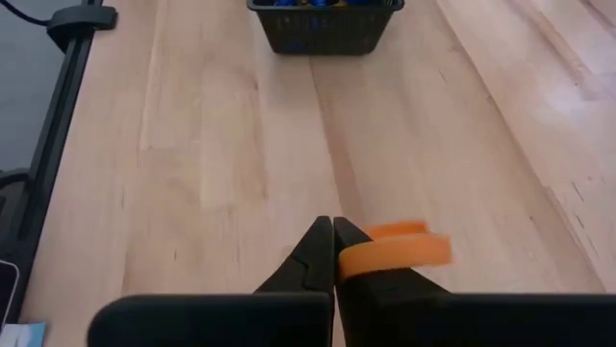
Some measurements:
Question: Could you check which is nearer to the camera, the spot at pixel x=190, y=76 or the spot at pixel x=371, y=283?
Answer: The spot at pixel x=371, y=283

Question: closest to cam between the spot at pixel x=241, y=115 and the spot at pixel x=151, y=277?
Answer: The spot at pixel x=151, y=277

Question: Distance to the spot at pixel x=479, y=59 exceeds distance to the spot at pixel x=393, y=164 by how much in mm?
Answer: About 49 millimetres

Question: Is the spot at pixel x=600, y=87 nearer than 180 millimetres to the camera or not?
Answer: No

